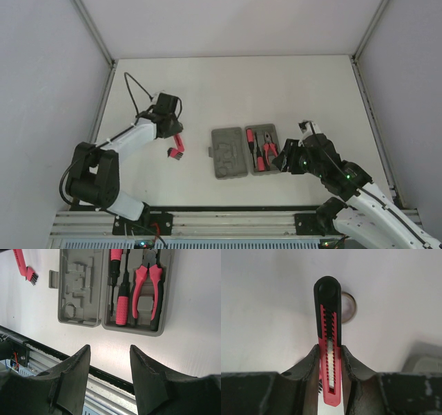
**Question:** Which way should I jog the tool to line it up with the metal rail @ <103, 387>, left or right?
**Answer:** left

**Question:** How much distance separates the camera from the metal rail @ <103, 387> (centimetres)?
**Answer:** 32 centimetres

